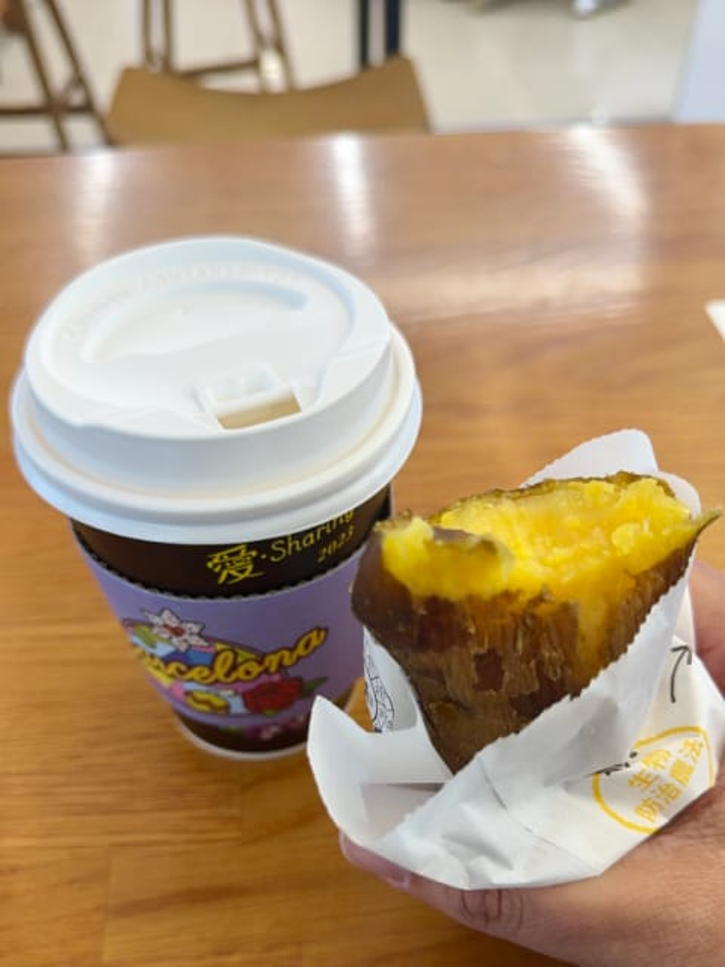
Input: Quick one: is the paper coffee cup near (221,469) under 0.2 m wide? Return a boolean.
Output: True
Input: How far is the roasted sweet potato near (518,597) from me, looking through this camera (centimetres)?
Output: Roughly 26.9 cm.
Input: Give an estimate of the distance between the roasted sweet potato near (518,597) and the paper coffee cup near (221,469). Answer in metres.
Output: I get 0.083 m.
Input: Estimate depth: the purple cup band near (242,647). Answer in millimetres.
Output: Estimated at 348 mm.
